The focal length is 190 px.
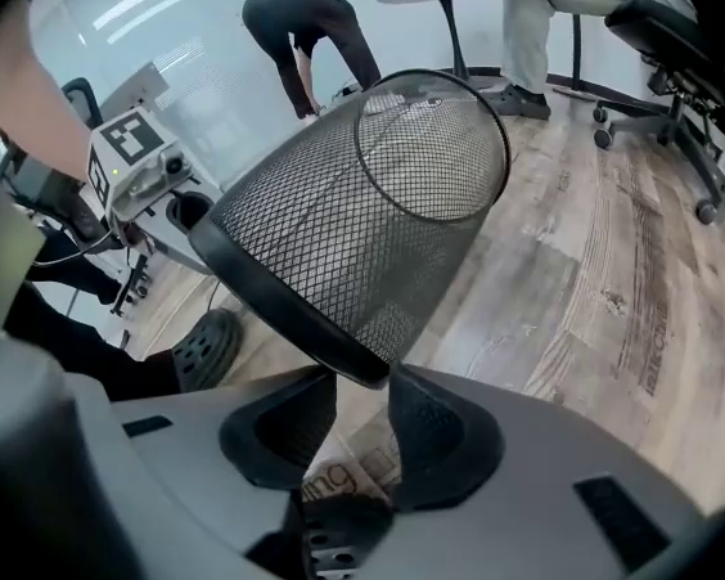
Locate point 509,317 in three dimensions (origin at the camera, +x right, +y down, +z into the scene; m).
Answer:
(0.186, 0.037, 0.211)

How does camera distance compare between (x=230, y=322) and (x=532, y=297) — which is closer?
(x=532, y=297)

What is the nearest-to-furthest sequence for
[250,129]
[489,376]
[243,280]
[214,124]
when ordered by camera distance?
[243,280] → [489,376] → [214,124] → [250,129]

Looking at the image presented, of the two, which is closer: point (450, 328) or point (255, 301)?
point (255, 301)

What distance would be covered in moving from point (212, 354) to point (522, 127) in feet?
3.364

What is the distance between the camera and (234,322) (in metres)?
0.323

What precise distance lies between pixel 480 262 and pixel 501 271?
3.4 cm

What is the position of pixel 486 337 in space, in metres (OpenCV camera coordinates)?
(0.151, 0.060, 0.211)

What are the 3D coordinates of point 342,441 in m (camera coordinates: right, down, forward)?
(-0.025, 0.186, 0.207)

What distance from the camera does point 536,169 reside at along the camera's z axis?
303 mm

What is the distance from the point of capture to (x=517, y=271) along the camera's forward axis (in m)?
0.231

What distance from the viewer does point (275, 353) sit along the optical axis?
302 millimetres

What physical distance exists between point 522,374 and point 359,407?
19.6 cm

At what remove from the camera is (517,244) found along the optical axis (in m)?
0.248

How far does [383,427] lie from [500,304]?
0.210 metres

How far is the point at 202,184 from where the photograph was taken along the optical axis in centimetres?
17.0

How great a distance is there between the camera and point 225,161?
117.3 cm

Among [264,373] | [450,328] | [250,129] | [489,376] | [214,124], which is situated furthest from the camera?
[250,129]

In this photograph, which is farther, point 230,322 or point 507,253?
point 230,322

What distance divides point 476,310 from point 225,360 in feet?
1.352

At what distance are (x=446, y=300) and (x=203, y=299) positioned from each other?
602mm

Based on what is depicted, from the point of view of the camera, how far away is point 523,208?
0.892ft

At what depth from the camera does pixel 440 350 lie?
22.5cm
